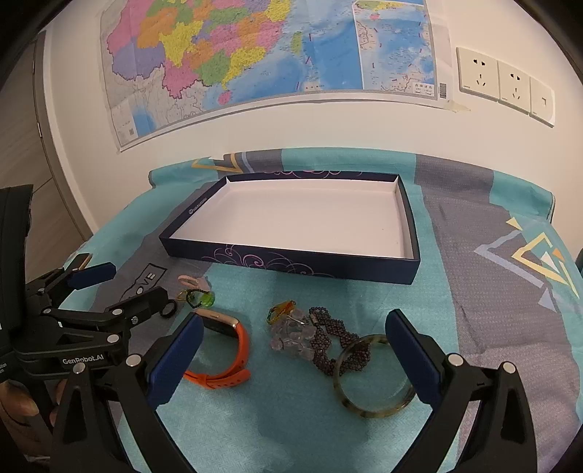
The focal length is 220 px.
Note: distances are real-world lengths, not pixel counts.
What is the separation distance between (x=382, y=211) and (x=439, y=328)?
176mm

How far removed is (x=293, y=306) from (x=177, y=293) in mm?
133

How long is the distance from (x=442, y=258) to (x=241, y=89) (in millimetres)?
453

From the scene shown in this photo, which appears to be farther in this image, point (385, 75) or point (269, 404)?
point (385, 75)

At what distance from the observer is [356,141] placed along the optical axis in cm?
36.3

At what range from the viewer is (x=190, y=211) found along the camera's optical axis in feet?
1.006

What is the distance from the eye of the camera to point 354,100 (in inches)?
12.40

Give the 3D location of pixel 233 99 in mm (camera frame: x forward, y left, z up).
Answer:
(373, 125, 315)

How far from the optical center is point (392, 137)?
1.097ft

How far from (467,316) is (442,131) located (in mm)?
327

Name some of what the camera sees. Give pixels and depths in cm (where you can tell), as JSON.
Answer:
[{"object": "beads", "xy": [335, 338], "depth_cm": 16.1}, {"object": "cloth", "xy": [491, 291]}]

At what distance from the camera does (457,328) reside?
141 mm

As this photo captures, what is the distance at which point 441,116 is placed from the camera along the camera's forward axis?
273 mm

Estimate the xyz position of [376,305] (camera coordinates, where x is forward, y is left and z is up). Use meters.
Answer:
(0.177, -0.071, -0.045)

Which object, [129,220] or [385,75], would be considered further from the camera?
[129,220]

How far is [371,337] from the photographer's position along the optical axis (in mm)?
145

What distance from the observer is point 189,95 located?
15.05 inches

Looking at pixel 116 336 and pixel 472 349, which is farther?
pixel 472 349
